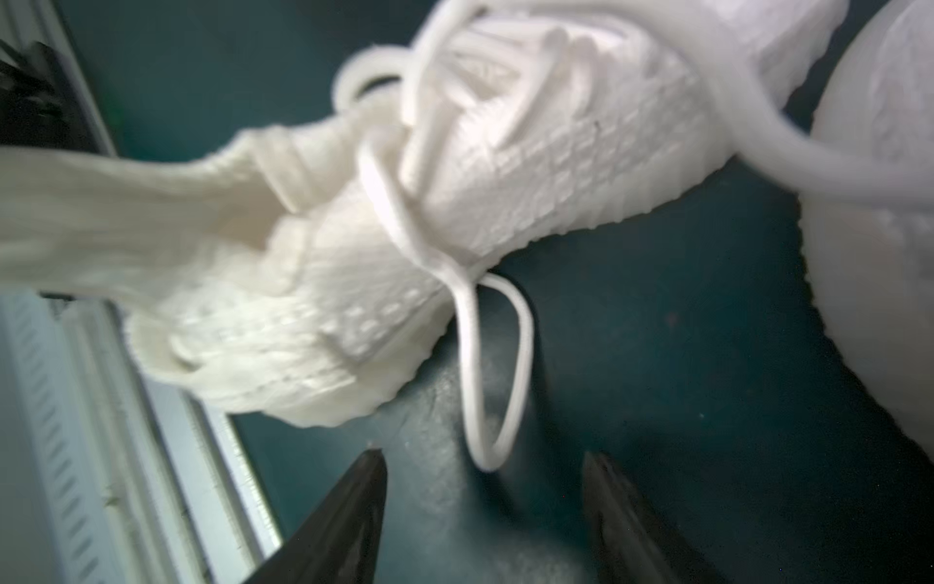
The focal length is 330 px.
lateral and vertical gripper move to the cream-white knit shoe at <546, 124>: right 1.7 cm; up 8.5 cm
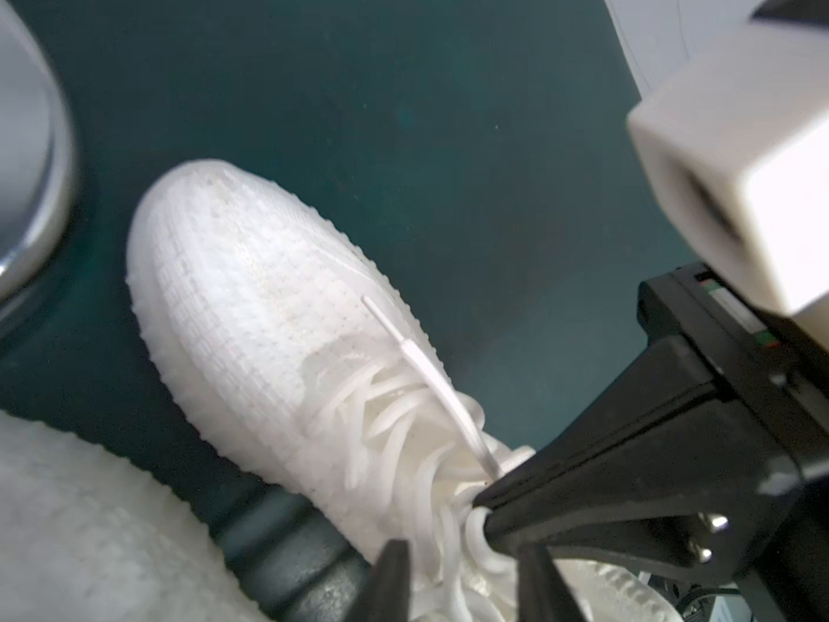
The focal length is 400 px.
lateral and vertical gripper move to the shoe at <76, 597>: left 9.2 cm; down 0.5 cm
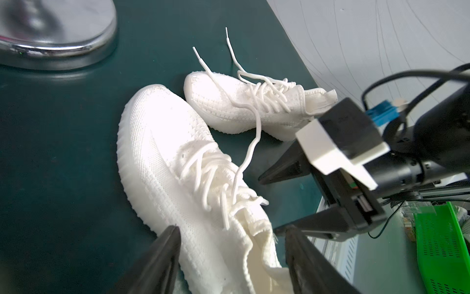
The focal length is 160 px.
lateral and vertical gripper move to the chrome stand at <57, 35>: left 15.0 cm; up 10.2 cm
